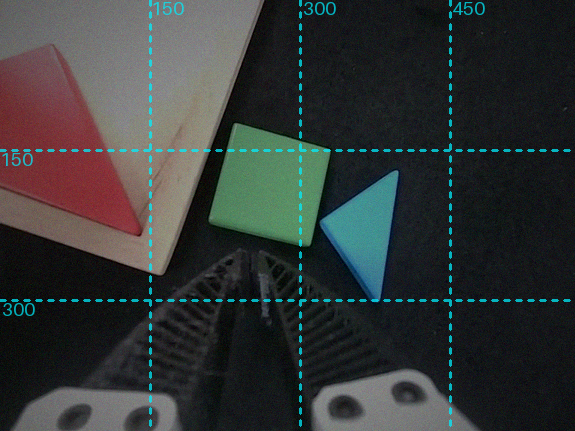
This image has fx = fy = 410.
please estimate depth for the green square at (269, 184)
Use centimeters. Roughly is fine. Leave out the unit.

14

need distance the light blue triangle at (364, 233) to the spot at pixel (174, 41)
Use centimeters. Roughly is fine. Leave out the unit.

10

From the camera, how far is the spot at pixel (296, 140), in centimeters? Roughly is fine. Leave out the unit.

15

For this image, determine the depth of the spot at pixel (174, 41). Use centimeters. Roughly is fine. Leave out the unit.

15

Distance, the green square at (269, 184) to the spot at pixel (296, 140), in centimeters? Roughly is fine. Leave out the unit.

2

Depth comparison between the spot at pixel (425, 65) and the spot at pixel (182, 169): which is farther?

spot at pixel (425, 65)

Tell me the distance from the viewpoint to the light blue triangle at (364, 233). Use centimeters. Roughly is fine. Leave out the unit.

15

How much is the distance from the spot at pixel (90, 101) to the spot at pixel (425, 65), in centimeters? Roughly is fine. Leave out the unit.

13

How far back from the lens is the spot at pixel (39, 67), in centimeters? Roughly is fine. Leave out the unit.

14

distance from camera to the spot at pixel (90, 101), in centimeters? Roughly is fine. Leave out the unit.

15

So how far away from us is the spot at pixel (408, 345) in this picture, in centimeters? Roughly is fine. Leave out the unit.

15

